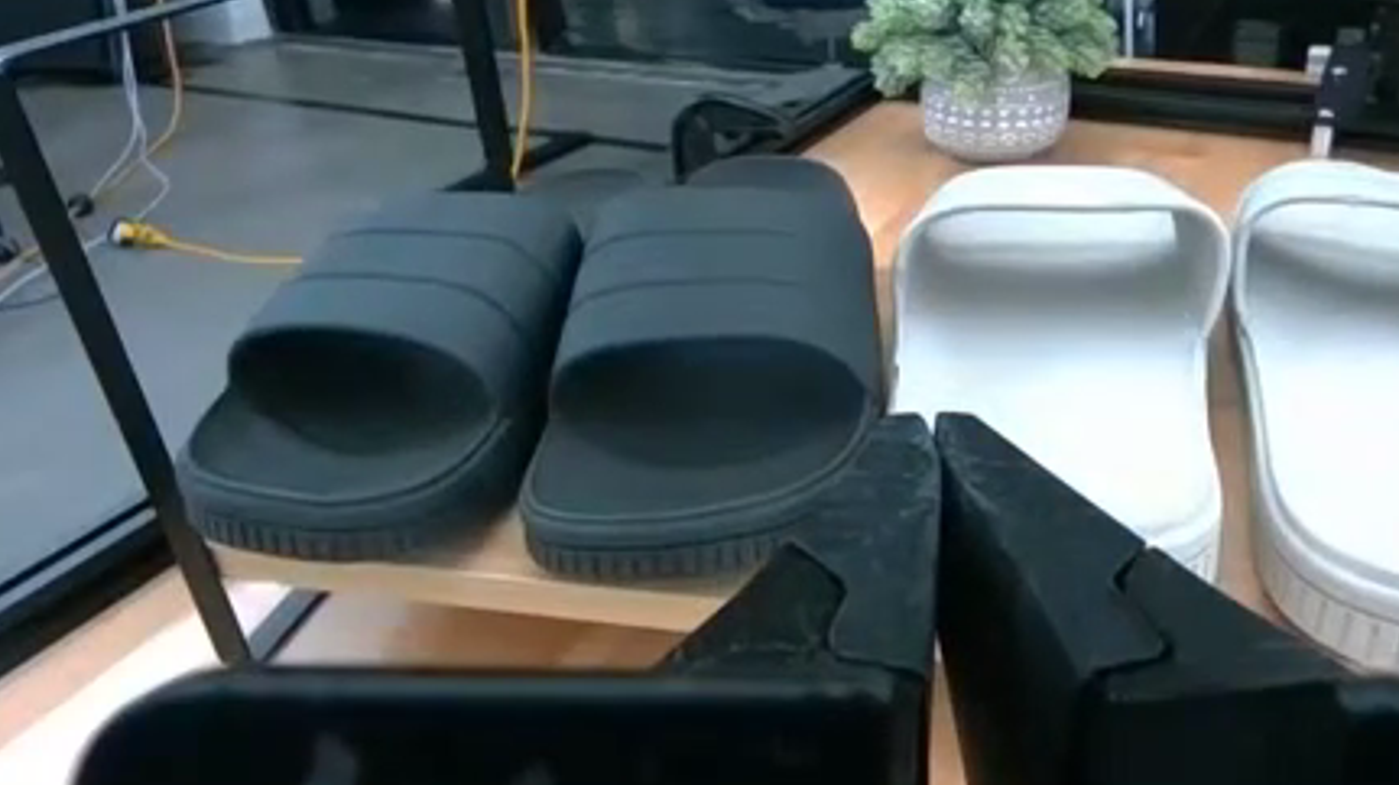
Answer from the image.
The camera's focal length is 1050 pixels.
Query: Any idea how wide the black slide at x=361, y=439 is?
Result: 84 millimeters
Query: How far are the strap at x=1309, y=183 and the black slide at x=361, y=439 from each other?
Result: 303 millimeters
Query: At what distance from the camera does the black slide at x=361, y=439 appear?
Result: 276 millimeters
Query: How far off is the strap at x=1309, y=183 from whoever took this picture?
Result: 350 millimeters
